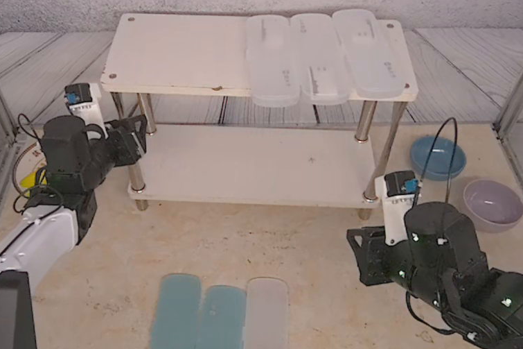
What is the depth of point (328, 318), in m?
0.934
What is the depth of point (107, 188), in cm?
114.1
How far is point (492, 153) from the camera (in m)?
1.192
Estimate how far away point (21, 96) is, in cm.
120.9
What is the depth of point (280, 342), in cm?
89.1
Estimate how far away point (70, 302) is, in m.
0.954
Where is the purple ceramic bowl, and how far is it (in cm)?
(490, 205), 105.3 cm
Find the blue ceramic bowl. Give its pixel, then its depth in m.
(434, 157), 1.157 m
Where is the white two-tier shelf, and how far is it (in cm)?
(193, 123), 127.5 cm
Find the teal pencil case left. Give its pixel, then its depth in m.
(172, 345), 0.890 m
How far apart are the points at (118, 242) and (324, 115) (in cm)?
56.7
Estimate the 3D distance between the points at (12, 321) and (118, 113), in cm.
46.3
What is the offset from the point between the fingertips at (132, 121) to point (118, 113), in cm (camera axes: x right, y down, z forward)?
-1.8, -1.0, -3.5
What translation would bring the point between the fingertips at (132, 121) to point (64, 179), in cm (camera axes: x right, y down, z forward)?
-5.8, 9.6, -19.4
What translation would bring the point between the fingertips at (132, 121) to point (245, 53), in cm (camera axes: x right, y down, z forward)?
19.5, -10.5, -6.2
